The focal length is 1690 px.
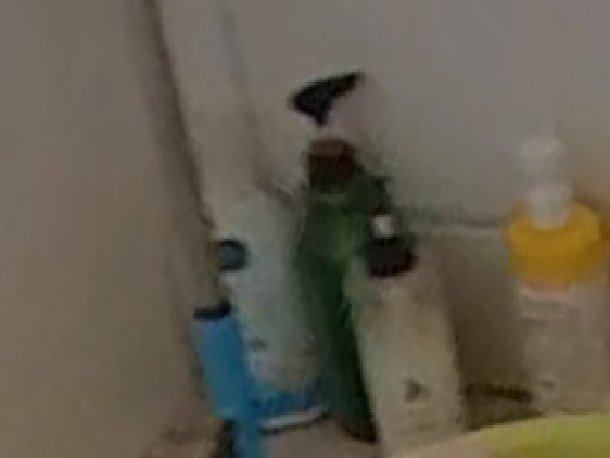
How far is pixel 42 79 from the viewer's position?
1.16m

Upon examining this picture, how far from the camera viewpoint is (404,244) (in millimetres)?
1186

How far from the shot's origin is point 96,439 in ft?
4.33

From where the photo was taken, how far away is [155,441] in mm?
1356

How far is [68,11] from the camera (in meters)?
1.12

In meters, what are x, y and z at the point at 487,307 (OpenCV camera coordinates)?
(0.130, 0.056, 1.209)

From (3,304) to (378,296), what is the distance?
0.888 feet

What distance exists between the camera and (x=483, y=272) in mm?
1170

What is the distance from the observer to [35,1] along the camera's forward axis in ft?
3.67

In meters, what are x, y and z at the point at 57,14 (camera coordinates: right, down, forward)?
(-0.159, -0.139, 1.121)

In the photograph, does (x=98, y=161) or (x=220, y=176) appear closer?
(x=98, y=161)

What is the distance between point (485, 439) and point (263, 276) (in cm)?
29.8

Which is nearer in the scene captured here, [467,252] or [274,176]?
[467,252]

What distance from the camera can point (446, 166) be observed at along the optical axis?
1612mm

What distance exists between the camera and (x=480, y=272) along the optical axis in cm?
117.2

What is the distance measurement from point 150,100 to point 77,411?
269 mm

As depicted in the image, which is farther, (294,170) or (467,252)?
(294,170)

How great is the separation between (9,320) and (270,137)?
0.23 meters

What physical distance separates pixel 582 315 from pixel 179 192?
0.974 ft

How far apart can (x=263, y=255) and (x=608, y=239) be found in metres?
0.26

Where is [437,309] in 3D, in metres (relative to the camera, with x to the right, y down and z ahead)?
(0.094, 0.057, 1.204)
